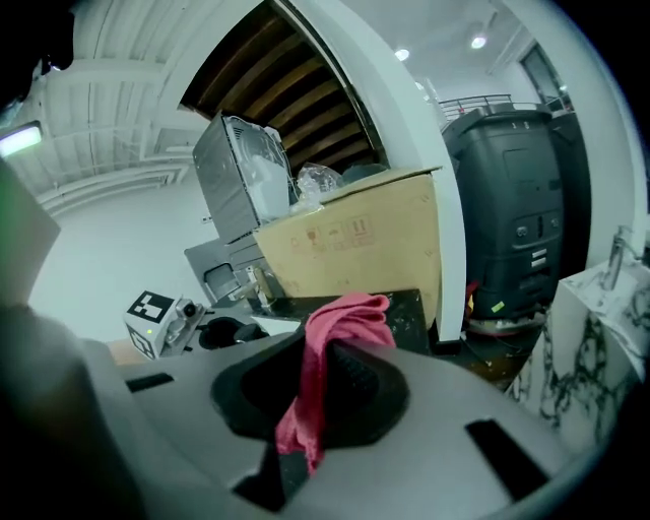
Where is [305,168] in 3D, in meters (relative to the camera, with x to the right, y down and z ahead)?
(-0.041, -0.311, 0.483)

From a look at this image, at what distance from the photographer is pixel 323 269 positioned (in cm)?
42.7

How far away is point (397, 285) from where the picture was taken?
1.182 feet

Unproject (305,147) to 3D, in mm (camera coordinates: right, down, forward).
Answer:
(-156, -1451, 1756)

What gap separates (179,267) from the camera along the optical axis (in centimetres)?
180.7

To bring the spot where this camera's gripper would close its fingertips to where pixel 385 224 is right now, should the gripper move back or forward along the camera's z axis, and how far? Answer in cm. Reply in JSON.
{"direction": "forward", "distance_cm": 19.4}

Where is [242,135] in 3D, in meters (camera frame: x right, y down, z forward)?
(-0.484, -0.794, 0.776)

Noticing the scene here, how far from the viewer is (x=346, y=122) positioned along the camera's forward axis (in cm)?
143.0

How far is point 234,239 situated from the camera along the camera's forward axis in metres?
1.00

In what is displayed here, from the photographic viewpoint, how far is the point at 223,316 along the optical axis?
7.82 inches

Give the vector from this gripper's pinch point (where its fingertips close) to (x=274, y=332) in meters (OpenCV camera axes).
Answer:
(-0.111, 0.154, 0.288)

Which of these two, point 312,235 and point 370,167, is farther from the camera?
point 370,167

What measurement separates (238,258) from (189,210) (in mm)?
1933

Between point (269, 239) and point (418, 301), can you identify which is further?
point (269, 239)

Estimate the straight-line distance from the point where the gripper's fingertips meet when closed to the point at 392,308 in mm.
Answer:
280

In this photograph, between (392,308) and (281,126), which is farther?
(281,126)

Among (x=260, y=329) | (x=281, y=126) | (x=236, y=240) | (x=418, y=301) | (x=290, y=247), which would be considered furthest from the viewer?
(x=281, y=126)

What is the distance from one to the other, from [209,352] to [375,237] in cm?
33.2

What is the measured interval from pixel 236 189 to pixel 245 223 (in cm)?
21.9

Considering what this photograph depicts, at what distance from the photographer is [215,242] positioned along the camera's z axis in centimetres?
219.2

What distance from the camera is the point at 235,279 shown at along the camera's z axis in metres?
2.30

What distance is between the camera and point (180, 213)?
1891mm

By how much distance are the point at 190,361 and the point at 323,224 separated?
13.30 inches

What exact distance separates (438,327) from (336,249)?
629mm

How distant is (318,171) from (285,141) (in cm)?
166.0

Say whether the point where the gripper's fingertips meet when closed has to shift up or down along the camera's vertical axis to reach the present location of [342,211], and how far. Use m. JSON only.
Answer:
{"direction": "up", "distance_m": 0.153}

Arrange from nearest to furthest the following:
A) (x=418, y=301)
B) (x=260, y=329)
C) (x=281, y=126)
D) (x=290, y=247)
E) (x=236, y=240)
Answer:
(x=260, y=329)
(x=418, y=301)
(x=290, y=247)
(x=236, y=240)
(x=281, y=126)
